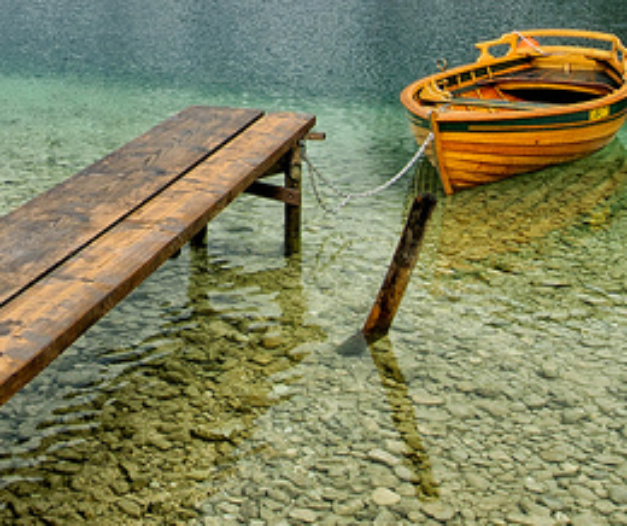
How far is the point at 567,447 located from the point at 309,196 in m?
9.80

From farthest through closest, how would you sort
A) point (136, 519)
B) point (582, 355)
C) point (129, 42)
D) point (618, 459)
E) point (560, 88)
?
point (129, 42) → point (560, 88) → point (582, 355) → point (618, 459) → point (136, 519)

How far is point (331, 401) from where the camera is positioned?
1070 centimetres

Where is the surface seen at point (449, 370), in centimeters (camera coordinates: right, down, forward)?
(147, 117, 1172)

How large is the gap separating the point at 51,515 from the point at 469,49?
1514 inches

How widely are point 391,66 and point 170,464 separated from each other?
30732mm

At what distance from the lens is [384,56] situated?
4056 centimetres

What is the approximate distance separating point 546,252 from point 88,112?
15.5 metres

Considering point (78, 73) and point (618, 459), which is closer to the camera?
point (618, 459)

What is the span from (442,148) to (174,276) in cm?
742

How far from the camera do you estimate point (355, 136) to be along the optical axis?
84.5 feet

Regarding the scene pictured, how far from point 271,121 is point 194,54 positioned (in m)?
26.8

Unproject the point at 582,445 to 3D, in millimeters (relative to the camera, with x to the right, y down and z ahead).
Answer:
(2473, 1675, 10192)

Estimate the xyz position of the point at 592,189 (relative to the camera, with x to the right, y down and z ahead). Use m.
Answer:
(5.48, -1.56, 20.98)

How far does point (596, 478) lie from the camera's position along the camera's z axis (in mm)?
9618

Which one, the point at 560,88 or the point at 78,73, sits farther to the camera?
the point at 78,73

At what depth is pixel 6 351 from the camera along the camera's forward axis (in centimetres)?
671

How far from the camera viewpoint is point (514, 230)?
17.8 metres

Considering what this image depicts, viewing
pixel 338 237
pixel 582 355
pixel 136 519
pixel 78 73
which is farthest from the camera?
pixel 78 73

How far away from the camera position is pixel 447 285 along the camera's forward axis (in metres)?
14.6

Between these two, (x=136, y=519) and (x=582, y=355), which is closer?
(x=136, y=519)

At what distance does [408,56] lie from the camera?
4064 centimetres

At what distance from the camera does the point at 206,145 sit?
13.4 meters
